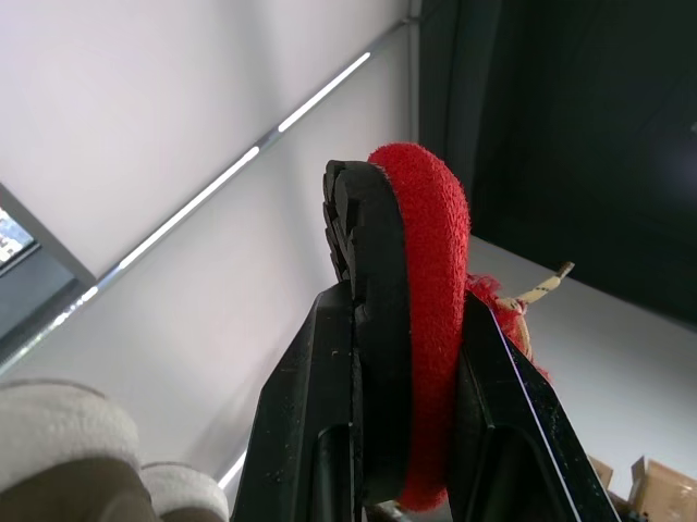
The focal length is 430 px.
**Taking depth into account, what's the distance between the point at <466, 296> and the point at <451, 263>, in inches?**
I'd say 0.5 in.

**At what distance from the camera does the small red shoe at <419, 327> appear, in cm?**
6.6 cm, roughly.

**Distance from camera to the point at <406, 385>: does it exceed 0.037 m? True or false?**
true

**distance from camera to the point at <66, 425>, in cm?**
It's 17.3 cm away.

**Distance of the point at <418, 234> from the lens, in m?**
0.071 m, roughly.

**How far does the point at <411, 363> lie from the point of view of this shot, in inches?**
2.6 in or so.

